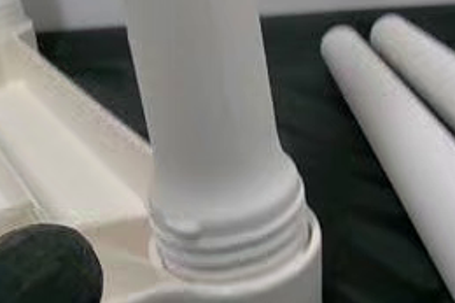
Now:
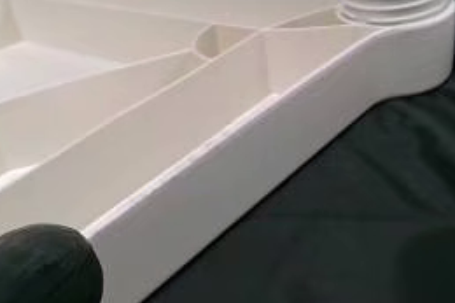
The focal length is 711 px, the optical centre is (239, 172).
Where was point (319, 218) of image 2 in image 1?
hidden
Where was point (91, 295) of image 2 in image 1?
on the gripper
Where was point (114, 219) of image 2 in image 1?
out of view
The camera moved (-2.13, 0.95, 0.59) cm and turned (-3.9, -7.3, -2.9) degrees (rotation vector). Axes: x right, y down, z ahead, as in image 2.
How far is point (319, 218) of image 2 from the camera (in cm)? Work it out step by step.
Same point in image 1: hidden, so can't triangulate
Depth ≈ 24.6 cm
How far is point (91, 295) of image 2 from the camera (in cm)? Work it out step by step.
Same point in image 1: it moves with the camera, so can't triangulate
Depth ≈ 9.3 cm
